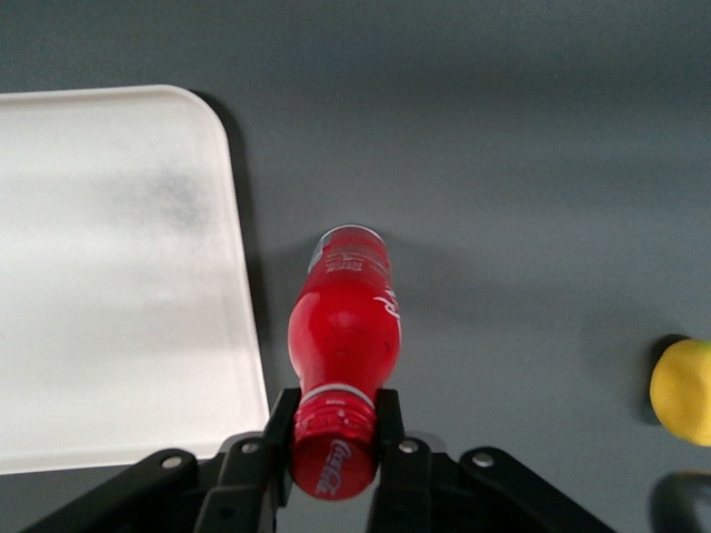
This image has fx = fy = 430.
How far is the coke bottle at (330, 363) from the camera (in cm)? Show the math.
Actual size ≈ 4.1 cm
Edges: (291, 363), (396, 363)
Size in pixels = 396 − 291 = 105 px
Depth = focal length × actual size ÷ size in pixels = 430 × 4.1 ÷ 105 = 16.8 cm
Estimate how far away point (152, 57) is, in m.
0.248
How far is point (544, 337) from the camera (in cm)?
31.9
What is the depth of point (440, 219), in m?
0.287
